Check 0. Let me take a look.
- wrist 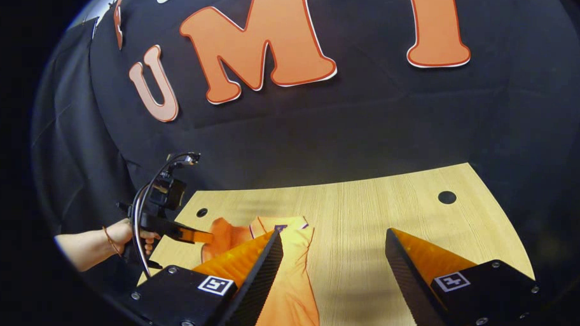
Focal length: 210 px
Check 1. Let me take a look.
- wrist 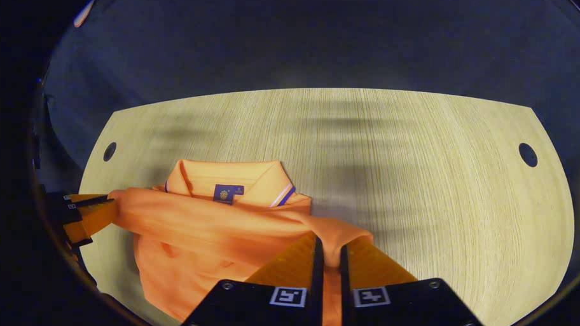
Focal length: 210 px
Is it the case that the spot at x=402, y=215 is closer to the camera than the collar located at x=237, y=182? yes
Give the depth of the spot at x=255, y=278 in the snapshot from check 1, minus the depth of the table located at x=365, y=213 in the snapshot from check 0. -15.9 inches
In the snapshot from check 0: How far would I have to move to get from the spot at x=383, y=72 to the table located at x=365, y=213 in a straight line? around 15.6 inches
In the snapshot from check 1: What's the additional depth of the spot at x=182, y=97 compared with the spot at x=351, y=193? around 5.8 inches
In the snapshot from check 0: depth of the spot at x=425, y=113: around 15.4 inches
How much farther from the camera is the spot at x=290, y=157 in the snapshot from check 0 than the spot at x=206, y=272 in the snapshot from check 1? 16.8 inches
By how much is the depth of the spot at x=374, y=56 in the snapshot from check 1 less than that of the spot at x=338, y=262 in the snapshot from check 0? 7.3 inches
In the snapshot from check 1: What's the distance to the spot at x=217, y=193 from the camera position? around 9.2 inches
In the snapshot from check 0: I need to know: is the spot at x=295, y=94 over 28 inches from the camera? no
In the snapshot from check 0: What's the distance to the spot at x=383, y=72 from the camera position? around 13.9 inches
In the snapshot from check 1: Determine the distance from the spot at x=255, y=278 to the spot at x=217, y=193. around 6.3 inches
